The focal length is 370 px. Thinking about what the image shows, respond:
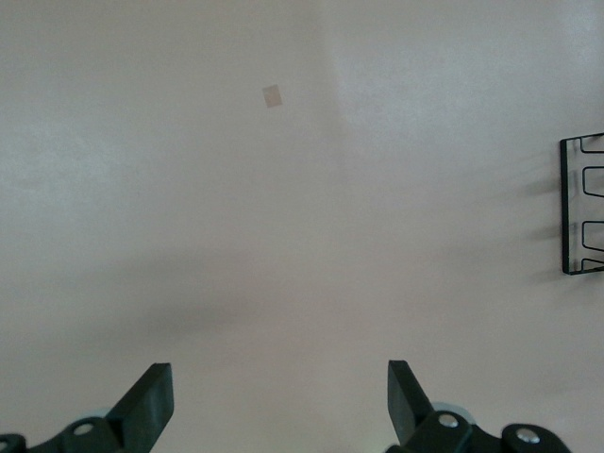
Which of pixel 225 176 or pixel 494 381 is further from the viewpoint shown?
pixel 494 381

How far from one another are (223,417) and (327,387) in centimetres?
18.8

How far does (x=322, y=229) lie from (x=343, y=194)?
2.54 inches

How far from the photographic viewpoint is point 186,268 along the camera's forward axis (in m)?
0.586

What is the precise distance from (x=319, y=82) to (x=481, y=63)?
0.828 feet

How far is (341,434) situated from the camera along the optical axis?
0.648 m

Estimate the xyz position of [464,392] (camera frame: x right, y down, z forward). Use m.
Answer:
(0.285, 0.288, 0.647)

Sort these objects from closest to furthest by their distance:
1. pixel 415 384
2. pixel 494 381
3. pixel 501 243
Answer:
1. pixel 415 384
2. pixel 501 243
3. pixel 494 381

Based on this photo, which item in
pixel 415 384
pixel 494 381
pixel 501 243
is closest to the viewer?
pixel 415 384

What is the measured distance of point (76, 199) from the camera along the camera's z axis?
0.560 m

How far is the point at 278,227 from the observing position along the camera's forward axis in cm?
58.3

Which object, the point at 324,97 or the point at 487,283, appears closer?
the point at 324,97

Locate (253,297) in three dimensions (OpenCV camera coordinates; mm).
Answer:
(-84, 110, 599)

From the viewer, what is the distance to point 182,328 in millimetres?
602

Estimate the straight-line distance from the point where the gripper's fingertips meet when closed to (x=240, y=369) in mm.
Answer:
496

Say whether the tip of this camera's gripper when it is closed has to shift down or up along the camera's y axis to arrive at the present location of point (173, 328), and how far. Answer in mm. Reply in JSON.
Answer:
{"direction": "down", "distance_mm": 100}

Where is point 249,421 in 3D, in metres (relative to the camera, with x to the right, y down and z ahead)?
(-0.097, 0.333, 0.635)

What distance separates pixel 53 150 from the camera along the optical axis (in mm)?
547

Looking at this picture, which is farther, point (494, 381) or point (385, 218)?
point (494, 381)

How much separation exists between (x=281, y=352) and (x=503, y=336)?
386 millimetres

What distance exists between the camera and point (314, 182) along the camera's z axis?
57.4cm

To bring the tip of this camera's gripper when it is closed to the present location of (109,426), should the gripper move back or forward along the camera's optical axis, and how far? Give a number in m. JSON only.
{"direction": "back", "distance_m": 0.053}

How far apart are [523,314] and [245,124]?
1.853ft

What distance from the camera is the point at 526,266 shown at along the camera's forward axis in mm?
614

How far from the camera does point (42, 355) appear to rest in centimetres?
59.7

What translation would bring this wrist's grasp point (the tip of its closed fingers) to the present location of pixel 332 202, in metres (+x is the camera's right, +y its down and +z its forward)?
(0.054, -0.107, 0.417)

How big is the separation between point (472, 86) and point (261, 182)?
1.177ft
